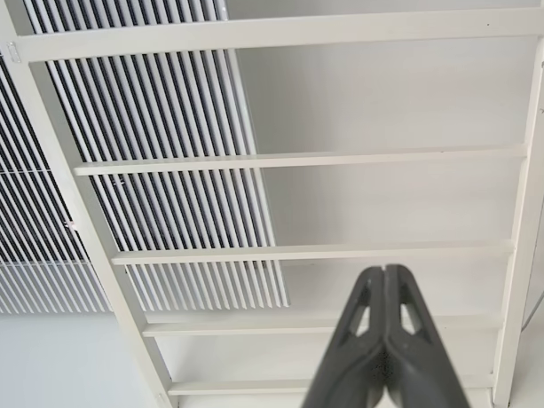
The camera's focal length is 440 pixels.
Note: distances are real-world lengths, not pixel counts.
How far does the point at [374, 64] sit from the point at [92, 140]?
566mm
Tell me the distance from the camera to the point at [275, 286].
1014mm
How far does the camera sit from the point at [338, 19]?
663mm
